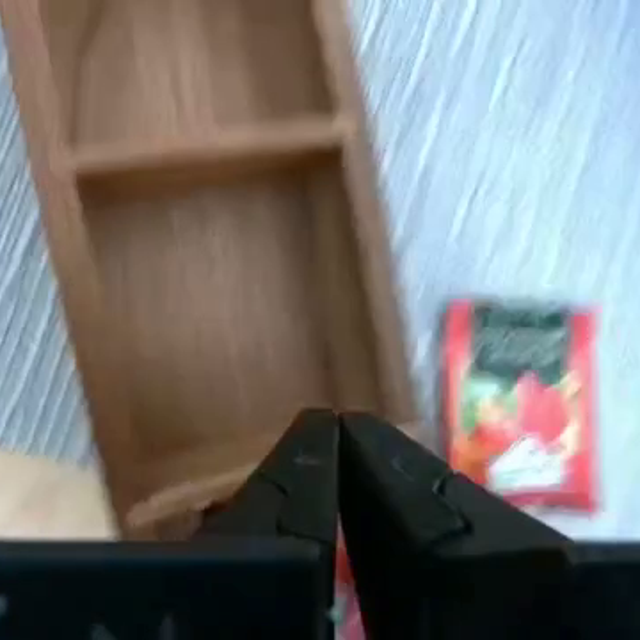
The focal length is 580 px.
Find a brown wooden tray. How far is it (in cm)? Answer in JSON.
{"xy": [207, 233], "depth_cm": 17.2}
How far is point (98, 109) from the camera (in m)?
0.166
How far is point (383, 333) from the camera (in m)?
0.168
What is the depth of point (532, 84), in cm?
21.2
